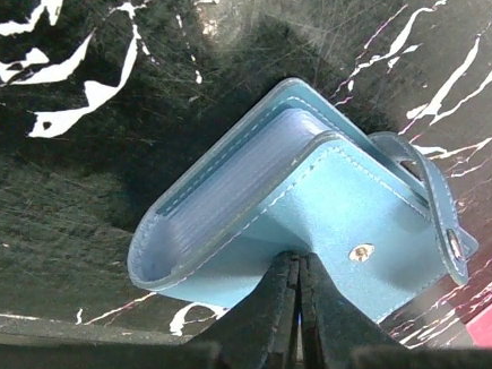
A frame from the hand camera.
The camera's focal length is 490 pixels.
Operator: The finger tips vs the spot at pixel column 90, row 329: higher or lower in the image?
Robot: Higher.
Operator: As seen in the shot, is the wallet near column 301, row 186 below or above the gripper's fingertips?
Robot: Above.
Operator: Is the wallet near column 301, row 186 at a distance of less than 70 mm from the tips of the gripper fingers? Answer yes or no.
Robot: Yes.
